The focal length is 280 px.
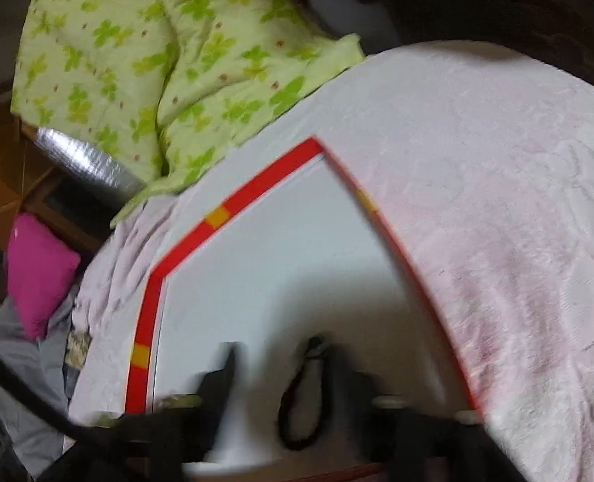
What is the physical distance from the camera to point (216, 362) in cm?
19.1

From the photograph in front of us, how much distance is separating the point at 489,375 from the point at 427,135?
19.7 centimetres

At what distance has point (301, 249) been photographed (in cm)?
21.0

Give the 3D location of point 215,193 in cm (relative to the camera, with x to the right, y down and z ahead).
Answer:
(-13.3, -8.2, 43.9)

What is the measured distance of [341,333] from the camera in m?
0.15

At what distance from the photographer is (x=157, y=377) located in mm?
229

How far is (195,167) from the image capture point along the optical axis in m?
0.61

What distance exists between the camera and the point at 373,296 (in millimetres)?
151

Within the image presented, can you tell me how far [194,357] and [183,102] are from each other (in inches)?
27.04

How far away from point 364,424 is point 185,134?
2.568ft

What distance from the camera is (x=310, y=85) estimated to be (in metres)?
0.47

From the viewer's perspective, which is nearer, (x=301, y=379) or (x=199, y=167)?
(x=301, y=379)

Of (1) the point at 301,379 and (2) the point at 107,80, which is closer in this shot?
(1) the point at 301,379

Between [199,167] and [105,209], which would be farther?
[105,209]

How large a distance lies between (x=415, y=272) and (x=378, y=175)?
12.3 cm

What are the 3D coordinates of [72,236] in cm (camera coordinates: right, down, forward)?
(-78.8, -4.7, 73.7)

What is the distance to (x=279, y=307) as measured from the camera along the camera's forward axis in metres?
0.19

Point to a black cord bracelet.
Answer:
[299, 445]
